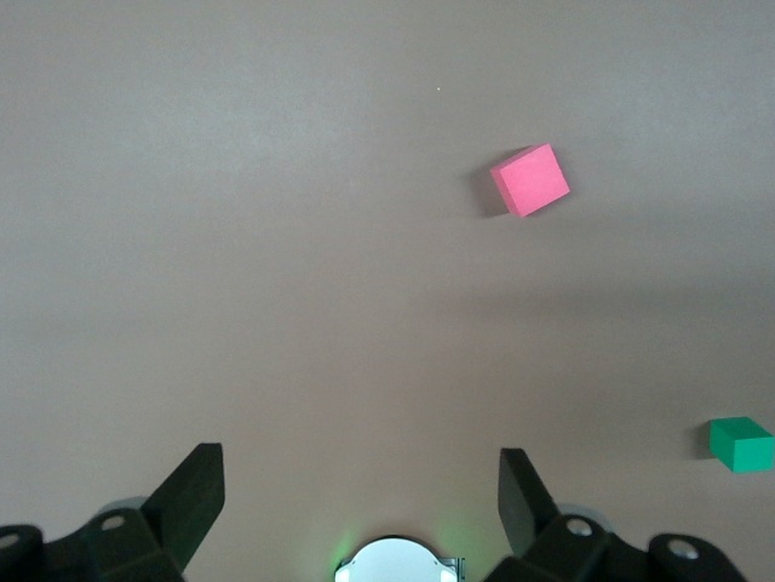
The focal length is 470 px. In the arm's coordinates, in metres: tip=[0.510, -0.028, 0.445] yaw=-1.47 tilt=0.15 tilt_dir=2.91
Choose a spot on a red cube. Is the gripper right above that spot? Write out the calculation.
Red cube: pixel (530, 181)
Where the gripper would land: (399, 265)
Error right in the picture ≈ 0.146 m
Error up in the picture ≈ 0.102 m
Picture right, in the arm's axes = (cos(yaw), sin(yaw)) = (cos(-1.47), sin(-1.47)) = (0.101, -0.995)
Picture up, in the arm's axes = (-sin(yaw), cos(yaw)) = (0.995, 0.101)
Move = error right × picture right + error up × picture up = 0.146 × (0.101, -0.995) + 0.102 × (0.995, 0.101) = (0.116, -0.135) m
New position = tip + move = (0.510, -0.028) + (0.116, -0.135) = (0.626, -0.163) m
Length of the move = √(0.116² + (-0.135)²) = 0.178 m
Lined up (within 0.02 m)? 0.178 ≥ 0.02, so no
